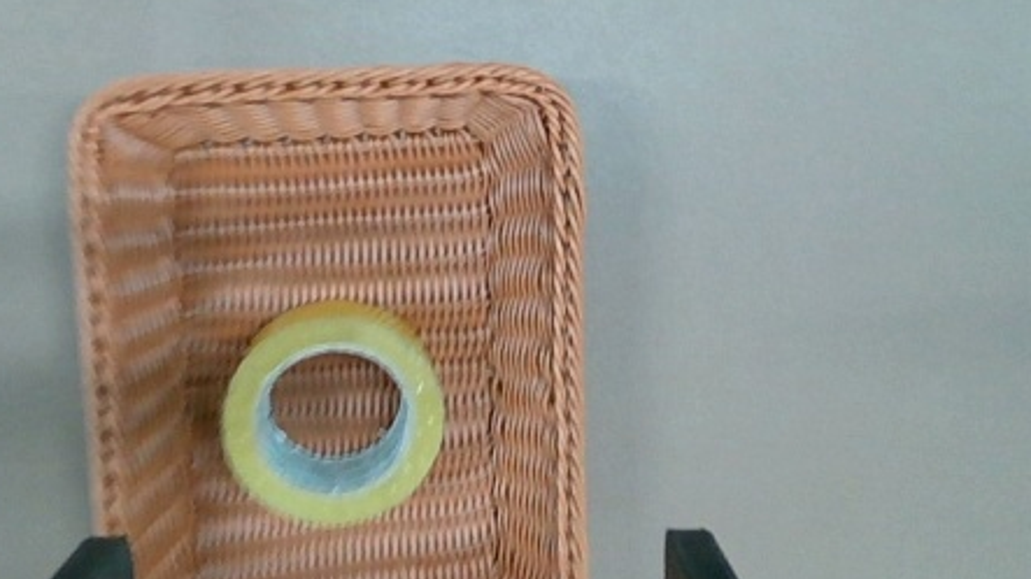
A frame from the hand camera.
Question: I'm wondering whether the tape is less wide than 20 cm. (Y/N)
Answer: Y

